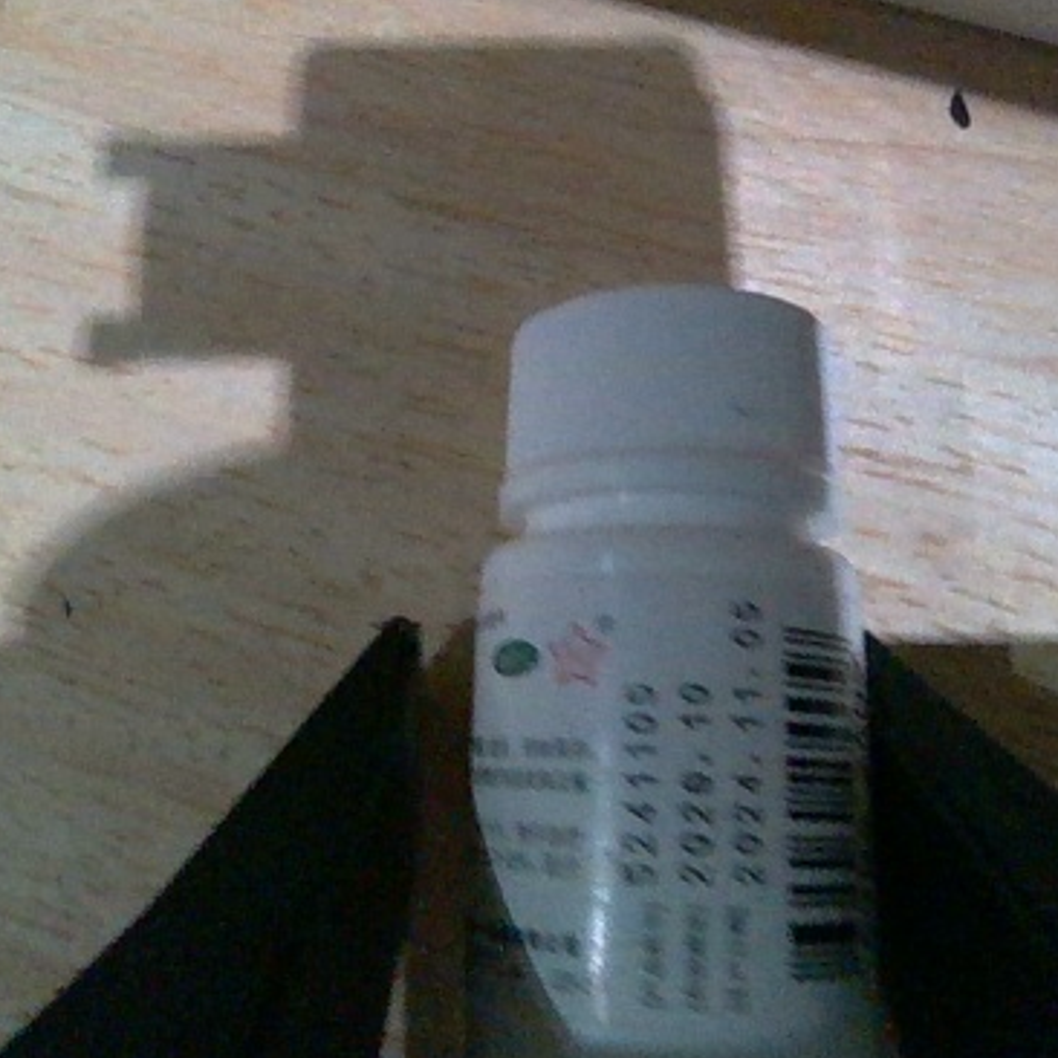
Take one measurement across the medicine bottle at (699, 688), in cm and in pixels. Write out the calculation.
Actual size ≈ 2.9 cm
Endpoints: (474, 691), (861, 686)
Size in the image = √((861 - 474)² + (691 - 686)²) = 387 px
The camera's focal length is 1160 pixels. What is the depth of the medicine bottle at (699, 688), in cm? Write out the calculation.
Depth = focal length · actual size / size in the image = 1160 · 2.9 / 387 = 8.7 cm
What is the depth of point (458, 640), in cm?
10.3
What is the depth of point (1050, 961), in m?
0.07
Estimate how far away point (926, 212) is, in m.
0.12
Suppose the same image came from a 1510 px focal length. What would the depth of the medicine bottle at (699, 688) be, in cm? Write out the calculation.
Depth = focal length · actual size / size in the image = 1510 · 2.9 / 387 = 11.3 cm
